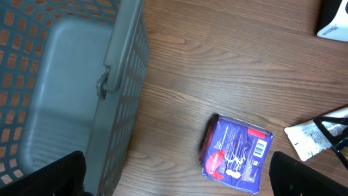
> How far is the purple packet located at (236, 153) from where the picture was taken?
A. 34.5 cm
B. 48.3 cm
A.
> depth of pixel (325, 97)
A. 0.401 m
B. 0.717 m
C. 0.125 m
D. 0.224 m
A.
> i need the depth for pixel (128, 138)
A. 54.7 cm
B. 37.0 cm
B.
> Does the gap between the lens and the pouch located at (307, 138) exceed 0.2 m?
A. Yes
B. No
A.
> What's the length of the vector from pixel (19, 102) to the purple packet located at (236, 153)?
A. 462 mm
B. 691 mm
A.
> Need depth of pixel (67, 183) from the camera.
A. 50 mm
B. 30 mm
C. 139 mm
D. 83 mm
D.
